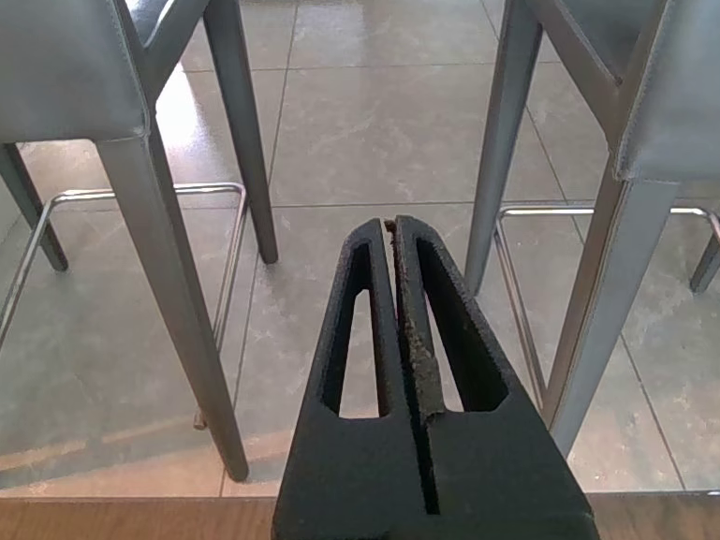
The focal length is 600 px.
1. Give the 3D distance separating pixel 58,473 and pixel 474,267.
705 mm
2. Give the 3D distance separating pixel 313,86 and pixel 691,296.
1044 mm
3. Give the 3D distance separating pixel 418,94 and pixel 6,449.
1211 mm
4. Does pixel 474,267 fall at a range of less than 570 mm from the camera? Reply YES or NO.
NO
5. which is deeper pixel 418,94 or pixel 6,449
pixel 418,94
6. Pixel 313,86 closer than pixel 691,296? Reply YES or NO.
NO
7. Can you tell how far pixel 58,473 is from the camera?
842 mm
